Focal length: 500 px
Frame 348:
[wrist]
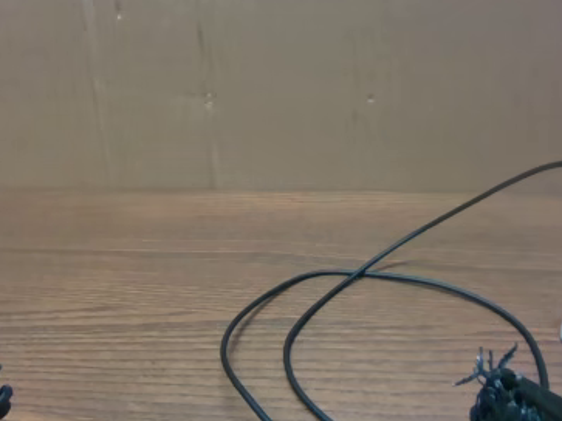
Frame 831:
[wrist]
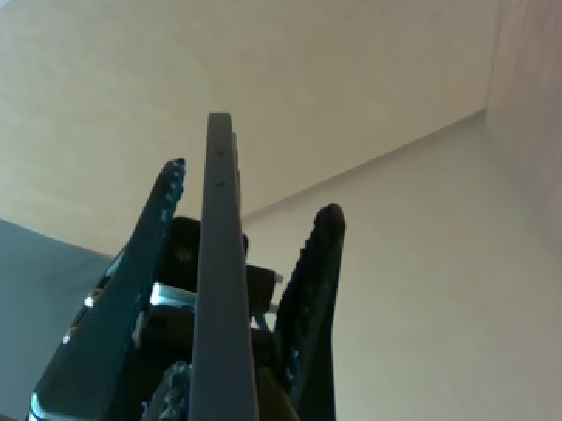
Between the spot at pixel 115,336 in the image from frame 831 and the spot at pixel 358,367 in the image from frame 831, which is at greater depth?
spot at pixel 358,367 in the image from frame 831
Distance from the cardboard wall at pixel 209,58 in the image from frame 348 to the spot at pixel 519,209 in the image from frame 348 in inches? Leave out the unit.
15.4
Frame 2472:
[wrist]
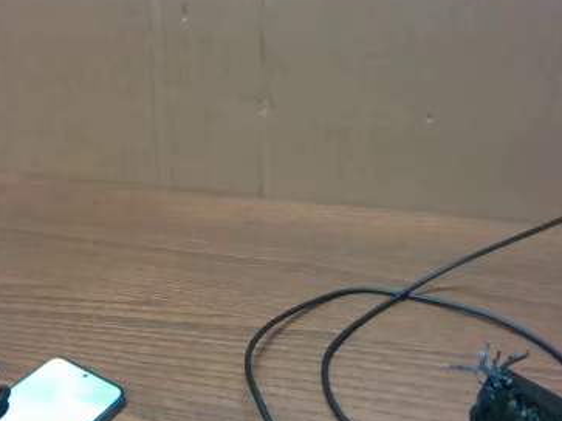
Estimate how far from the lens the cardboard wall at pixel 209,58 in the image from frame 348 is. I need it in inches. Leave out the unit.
23.3
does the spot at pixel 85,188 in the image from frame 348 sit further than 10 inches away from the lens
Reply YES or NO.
YES
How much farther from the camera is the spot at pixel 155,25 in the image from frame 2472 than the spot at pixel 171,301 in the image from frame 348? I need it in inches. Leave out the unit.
6.9
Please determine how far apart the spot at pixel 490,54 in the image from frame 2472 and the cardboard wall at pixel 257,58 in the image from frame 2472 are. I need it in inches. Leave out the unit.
10.1
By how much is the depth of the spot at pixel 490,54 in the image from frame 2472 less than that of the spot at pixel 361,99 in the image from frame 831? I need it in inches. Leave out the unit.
8.2
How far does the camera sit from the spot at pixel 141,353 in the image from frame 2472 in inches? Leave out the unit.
15.1
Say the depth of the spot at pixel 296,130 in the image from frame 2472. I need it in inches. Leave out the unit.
24.7
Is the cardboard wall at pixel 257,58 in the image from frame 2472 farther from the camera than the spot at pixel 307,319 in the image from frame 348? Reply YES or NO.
YES
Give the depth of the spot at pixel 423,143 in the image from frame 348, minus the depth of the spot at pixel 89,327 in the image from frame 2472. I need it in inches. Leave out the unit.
7.6
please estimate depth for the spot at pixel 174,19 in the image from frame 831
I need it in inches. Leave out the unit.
19.6
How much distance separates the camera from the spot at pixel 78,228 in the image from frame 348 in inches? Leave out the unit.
22.6
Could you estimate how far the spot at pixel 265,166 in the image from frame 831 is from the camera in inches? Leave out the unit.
33.4
